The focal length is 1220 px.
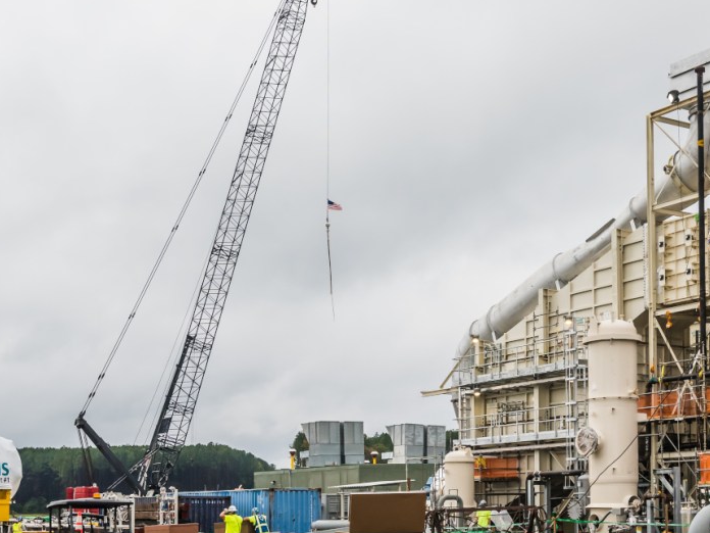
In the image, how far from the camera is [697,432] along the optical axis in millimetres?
34814

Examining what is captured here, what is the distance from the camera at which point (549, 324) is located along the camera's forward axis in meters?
44.8

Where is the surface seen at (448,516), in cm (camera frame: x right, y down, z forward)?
(252, 672, 3300)

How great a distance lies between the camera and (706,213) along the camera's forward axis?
120 feet

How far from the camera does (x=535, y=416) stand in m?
44.4

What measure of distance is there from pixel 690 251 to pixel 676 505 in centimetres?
986

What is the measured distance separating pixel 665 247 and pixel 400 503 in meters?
18.1

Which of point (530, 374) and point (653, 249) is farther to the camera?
point (530, 374)

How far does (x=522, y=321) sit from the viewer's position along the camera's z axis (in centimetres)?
4706

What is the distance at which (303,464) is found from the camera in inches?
2986

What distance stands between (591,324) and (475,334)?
977 centimetres

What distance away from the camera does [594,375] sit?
32796 mm

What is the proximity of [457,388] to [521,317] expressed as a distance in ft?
13.7

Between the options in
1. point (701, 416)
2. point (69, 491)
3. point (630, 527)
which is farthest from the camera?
point (69, 491)

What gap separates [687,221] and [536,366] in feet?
31.1

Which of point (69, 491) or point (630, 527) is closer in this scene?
point (630, 527)

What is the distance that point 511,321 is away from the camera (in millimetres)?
48044

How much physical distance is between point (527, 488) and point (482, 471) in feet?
23.6

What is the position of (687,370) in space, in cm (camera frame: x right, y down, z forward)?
(1032, 322, 3770)

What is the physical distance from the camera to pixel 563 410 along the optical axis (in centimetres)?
4355

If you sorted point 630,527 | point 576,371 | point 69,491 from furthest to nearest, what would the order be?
1. point 69,491
2. point 576,371
3. point 630,527

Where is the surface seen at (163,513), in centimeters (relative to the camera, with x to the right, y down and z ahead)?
(-732, 944, 4720)
